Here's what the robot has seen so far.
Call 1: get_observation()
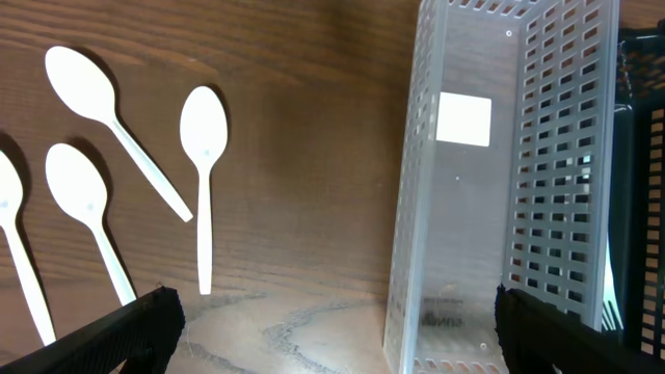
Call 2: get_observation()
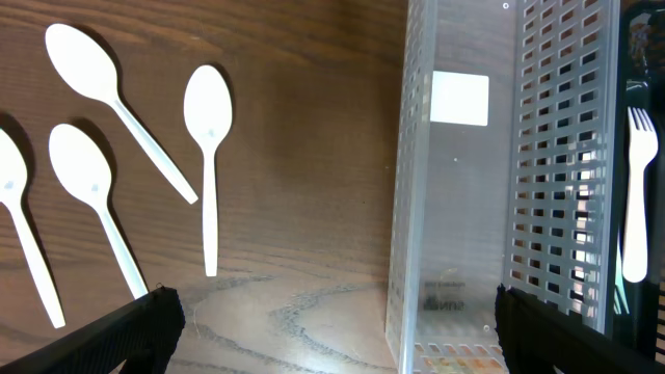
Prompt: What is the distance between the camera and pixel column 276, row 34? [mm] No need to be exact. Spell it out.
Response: two hundred eighty-seven millimetres

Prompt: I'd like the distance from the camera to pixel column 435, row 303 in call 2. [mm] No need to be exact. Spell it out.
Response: two hundred ninety-six millimetres

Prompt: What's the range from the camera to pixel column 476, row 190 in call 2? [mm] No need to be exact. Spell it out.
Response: three hundred two millimetres

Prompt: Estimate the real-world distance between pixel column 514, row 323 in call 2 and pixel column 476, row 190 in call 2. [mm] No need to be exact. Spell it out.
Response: two hundred thirty-three millimetres

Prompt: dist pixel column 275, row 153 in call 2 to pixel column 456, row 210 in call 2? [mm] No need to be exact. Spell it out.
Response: one hundred sixty-six millimetres

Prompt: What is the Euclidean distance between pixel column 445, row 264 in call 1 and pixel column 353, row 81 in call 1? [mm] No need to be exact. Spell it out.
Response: one hundred eighty-three millimetres

